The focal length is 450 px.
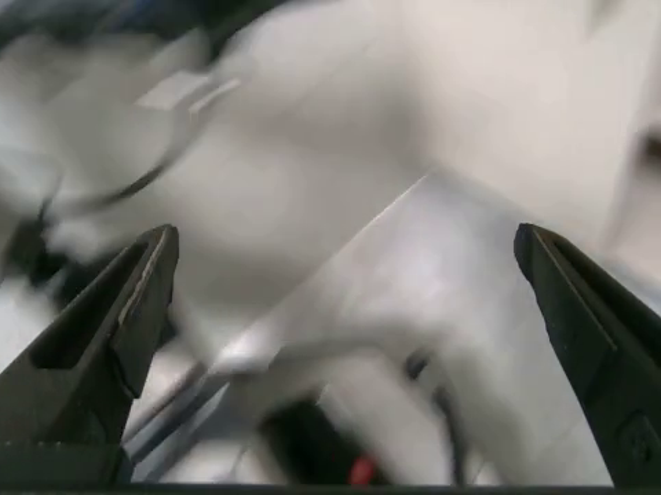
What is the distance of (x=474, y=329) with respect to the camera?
2.842 ft

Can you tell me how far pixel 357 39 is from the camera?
2.353 feet

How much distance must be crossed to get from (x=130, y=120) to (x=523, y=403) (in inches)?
30.17

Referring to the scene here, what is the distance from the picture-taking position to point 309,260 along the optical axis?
102.3cm

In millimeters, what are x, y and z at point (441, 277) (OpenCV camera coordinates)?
(229, 61, 943)

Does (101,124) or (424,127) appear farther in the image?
(424,127)

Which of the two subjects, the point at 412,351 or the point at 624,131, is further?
the point at 412,351

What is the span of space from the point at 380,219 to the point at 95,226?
1.972 ft

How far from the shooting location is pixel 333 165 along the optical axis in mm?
864

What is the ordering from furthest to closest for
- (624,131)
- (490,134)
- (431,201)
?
(431,201), (490,134), (624,131)

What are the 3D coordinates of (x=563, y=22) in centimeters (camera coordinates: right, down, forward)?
(23.0, -22.2, 45.0)

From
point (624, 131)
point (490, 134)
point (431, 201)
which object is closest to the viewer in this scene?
point (624, 131)

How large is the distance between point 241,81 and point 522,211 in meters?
0.525

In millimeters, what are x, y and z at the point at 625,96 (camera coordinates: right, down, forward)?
(294, -150, 456)

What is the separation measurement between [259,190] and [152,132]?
22.1cm

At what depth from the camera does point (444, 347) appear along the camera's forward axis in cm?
87.3

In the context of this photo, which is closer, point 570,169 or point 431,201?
point 570,169

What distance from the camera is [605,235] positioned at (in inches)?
26.12

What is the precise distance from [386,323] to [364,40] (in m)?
0.542

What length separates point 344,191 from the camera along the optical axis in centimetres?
92.7

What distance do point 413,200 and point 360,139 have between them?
255 mm

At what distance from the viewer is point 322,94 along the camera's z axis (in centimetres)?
74.8

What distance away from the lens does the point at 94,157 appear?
0.647 meters
